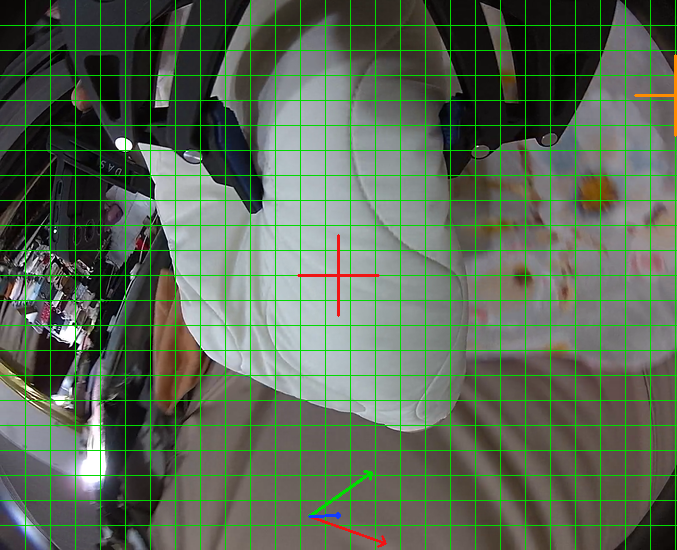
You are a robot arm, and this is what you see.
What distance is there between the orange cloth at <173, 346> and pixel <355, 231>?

roughly 33.7 inches

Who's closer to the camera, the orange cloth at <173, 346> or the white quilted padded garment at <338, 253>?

the white quilted padded garment

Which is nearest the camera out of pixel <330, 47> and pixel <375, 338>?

pixel <330, 47>

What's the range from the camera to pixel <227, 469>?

roughly 20.8 inches

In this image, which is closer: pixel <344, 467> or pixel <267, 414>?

pixel <344, 467>

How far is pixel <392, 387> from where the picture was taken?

roughly 4.5 inches

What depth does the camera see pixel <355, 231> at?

roughly 3.4 inches

